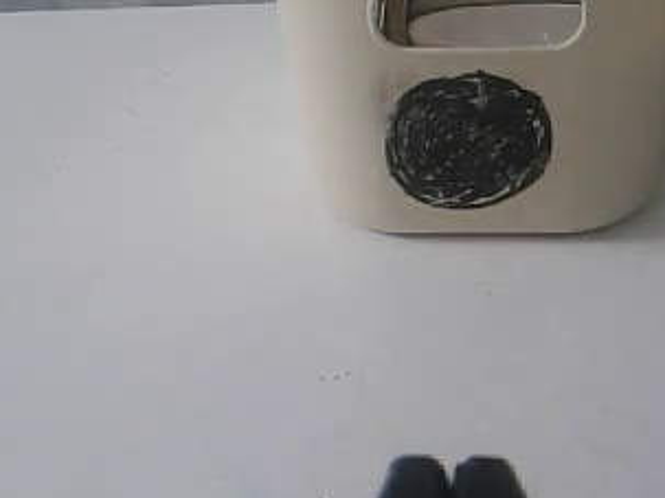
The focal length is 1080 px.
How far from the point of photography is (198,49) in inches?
25.90

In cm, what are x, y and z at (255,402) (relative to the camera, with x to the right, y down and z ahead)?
(-2.7, 5.5, 39.3)

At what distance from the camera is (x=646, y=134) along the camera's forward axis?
1.441 ft

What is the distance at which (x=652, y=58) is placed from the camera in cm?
41.3

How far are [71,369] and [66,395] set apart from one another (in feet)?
0.051

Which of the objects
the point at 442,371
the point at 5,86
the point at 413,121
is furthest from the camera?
the point at 5,86

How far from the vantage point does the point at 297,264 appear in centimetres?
46.5

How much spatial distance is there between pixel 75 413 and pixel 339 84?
0.158 m

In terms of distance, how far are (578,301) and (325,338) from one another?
0.101 metres

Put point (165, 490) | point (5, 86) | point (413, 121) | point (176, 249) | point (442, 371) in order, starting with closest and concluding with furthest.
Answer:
1. point (165, 490)
2. point (442, 371)
3. point (413, 121)
4. point (176, 249)
5. point (5, 86)

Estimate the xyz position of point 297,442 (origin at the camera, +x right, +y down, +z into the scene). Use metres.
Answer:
(-0.012, 0.066, 0.374)

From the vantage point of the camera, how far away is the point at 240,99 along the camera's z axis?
599 millimetres

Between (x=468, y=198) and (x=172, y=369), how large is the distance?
5.44 inches

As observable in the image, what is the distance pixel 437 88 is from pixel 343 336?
103 mm

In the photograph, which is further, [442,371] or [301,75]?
[301,75]

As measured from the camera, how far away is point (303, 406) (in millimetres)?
388

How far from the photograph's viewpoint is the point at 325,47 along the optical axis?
41.8 centimetres

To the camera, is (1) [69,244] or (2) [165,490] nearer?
(2) [165,490]

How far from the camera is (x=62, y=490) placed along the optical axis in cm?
36.9

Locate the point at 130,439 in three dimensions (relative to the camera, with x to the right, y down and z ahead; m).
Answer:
(-0.070, 0.066, 0.385)

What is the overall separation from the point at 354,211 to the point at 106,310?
111 mm

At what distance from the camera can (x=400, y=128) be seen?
0.431 m

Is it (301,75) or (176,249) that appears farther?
(176,249)
